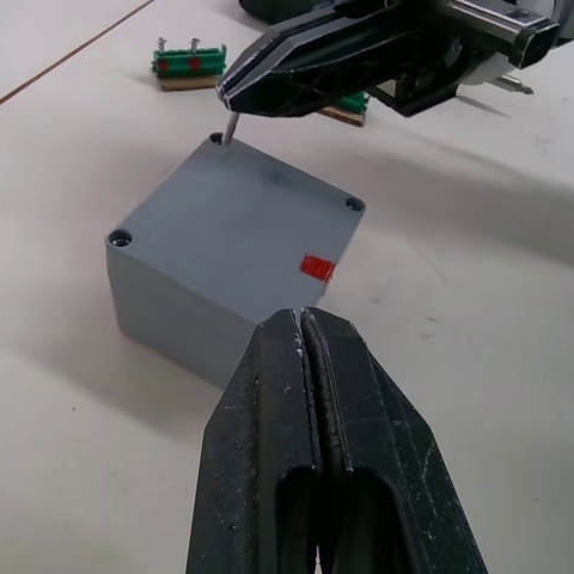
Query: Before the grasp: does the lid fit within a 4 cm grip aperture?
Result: no
